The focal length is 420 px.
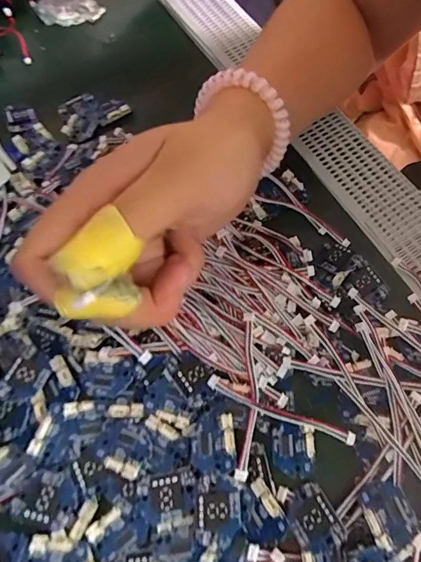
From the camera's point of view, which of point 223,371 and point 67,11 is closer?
point 223,371

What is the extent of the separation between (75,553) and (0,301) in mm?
145

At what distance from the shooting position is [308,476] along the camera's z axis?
0.713 ft

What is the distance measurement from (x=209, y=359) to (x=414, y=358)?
11.6cm

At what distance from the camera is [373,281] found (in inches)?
9.69

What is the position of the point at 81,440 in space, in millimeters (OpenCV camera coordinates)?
(-66, 82, 240)

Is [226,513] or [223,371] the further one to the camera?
[223,371]

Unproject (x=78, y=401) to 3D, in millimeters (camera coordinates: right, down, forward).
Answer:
(-69, 63, 244)

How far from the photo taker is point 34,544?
221 mm

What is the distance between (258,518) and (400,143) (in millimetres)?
1006

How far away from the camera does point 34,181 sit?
1.030 feet

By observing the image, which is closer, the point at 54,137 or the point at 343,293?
the point at 343,293

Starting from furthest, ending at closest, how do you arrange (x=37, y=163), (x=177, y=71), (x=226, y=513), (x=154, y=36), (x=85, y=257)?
(x=177, y=71) > (x=154, y=36) > (x=37, y=163) > (x=226, y=513) > (x=85, y=257)

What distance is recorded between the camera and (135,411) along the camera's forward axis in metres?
0.237

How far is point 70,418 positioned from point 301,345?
12.9cm

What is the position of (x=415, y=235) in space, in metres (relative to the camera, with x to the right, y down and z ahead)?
(0.135, -0.030, 0.256)

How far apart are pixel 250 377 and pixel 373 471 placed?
0.253 ft

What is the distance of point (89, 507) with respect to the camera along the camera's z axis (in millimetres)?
226

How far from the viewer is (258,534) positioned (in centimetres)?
20.9

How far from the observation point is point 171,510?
0.217 meters

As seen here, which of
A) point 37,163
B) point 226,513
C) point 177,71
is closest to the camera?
point 226,513

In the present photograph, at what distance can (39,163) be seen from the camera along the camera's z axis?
31.7 cm

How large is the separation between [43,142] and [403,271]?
28.0 centimetres
